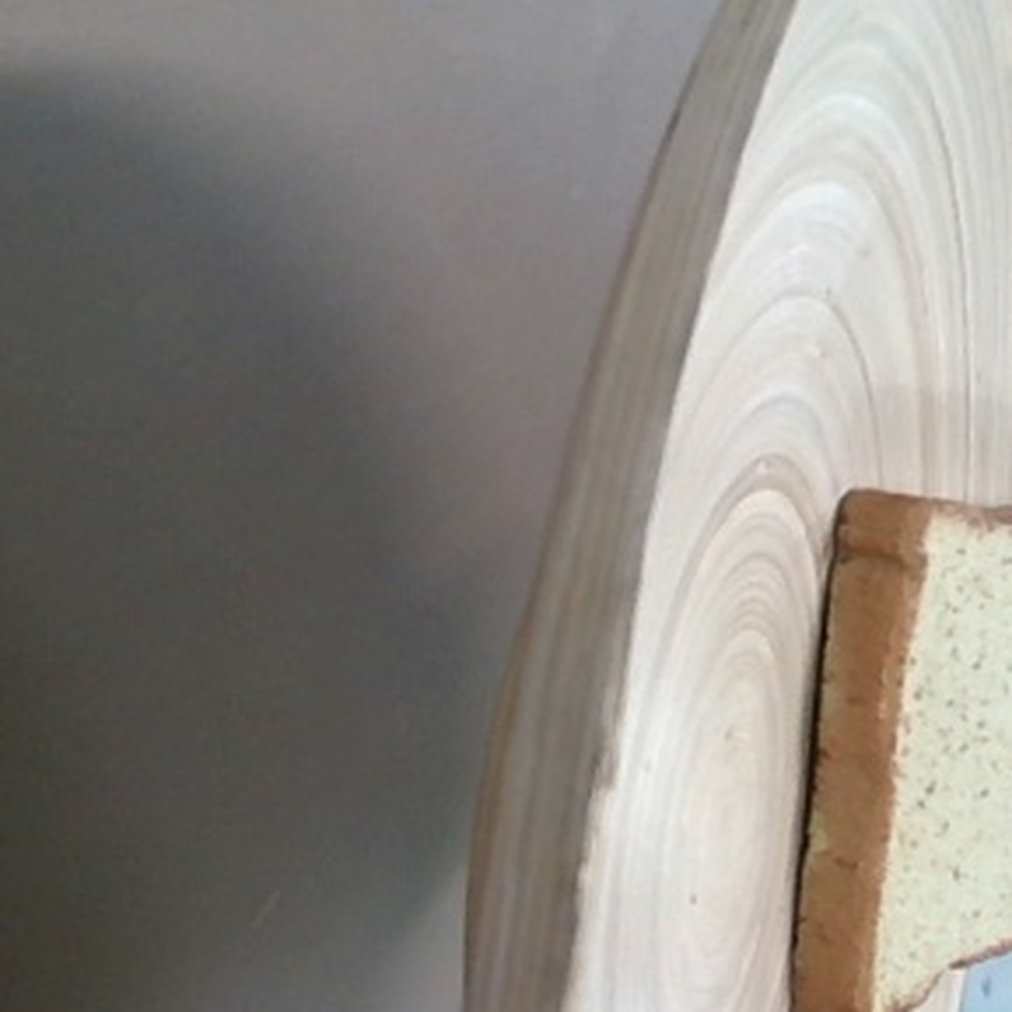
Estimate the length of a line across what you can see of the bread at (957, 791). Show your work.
Physical size ≈ 9.9 cm
Endpoints: (934, 989), (992, 509)
Size in the image = √((992 − 934)² + (989 − 509)²) = 483 px
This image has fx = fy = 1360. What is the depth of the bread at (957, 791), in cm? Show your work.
Distance = focal length × physical size ÷ size in the image = 1360 × 9.9 ÷ 483 = 27.9 cm
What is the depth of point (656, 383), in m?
0.119
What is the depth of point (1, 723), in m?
0.261
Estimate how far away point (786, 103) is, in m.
0.170
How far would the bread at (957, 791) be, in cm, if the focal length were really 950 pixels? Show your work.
Distance = focal length × physical size ÷ size in the image = 950 × 9.9 ÷ 483 = 19.5 cm
